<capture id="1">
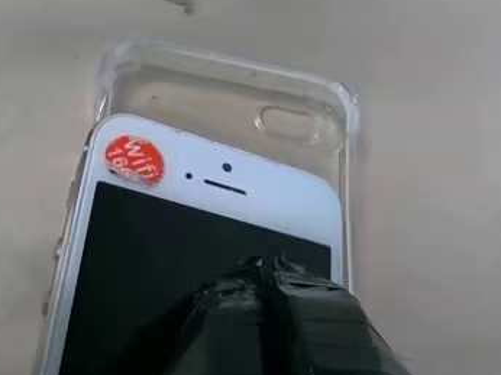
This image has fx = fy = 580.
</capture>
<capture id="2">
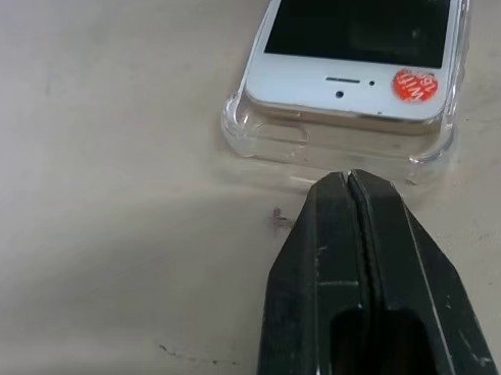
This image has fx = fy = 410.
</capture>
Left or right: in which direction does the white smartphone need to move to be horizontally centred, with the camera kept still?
left

